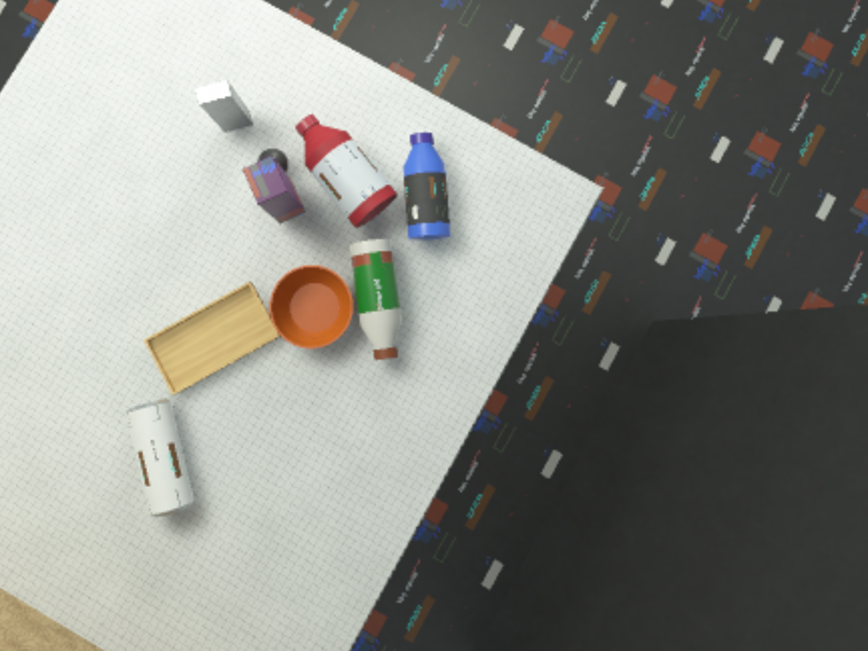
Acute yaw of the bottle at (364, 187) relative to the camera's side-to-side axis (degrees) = 51
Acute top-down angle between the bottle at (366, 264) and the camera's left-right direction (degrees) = 82
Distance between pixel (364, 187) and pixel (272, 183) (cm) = 13.6
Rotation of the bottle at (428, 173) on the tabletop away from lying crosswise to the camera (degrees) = 85
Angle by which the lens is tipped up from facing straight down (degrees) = 2
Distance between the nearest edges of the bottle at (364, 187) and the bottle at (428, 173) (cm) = 0.9
